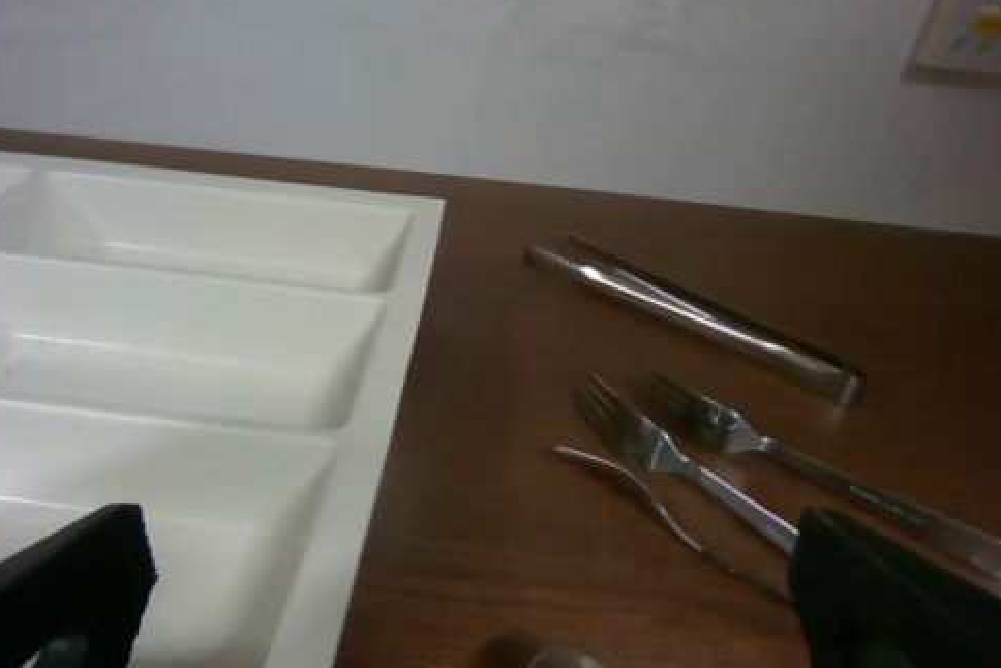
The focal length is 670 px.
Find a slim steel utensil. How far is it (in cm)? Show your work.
Pixel: (638, 286)
Opposite edges: (578, 261), (862, 391)
Span in the image = sqrt((862 - 578)^2 + (391 - 261)^2) = 312 px
Physical span: about 19.2 cm
Distance = focal length * physical span / span in the image = 670 * 19.2 / 312 = 41.2 cm
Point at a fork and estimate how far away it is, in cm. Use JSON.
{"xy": [631, 437], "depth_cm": 33.6}
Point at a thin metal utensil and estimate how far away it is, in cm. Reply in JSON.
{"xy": [710, 422], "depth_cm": 34.3}
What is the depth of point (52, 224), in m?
0.429
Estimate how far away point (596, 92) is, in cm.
57.2
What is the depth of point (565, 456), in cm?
32.9
